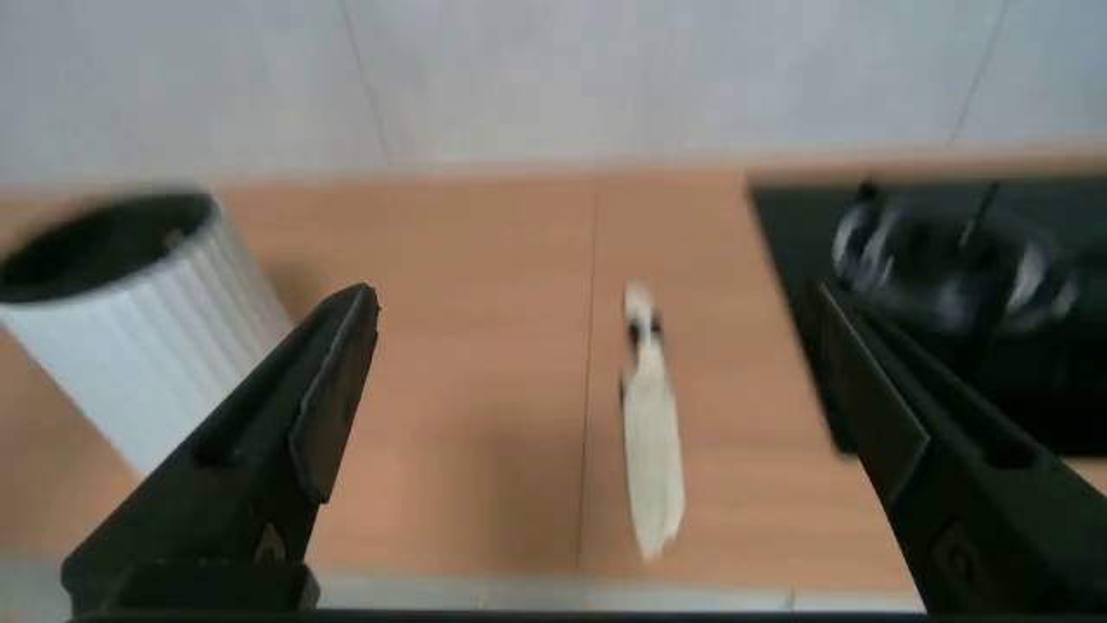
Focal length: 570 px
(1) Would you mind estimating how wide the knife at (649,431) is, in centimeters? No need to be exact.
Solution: 4 centimeters
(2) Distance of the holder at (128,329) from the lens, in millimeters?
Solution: 329 millimeters
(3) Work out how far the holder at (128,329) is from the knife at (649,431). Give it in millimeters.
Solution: 358 millimeters
